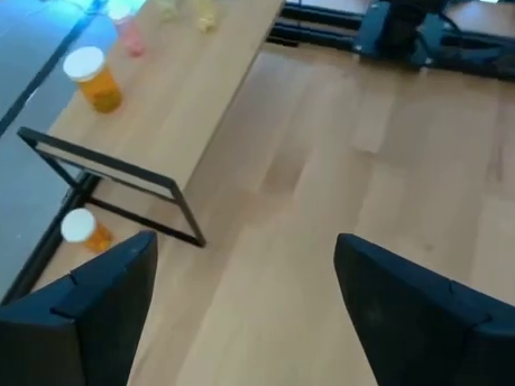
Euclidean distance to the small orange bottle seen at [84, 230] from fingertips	398 millimetres
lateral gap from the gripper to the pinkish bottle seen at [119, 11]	126 millimetres left
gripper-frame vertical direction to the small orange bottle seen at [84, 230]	down
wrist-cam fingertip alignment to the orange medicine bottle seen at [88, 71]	149 millimetres left / 40 millimetres up
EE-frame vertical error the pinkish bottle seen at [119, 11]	107 millimetres up
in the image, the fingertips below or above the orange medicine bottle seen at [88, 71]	below
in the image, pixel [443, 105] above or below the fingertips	above
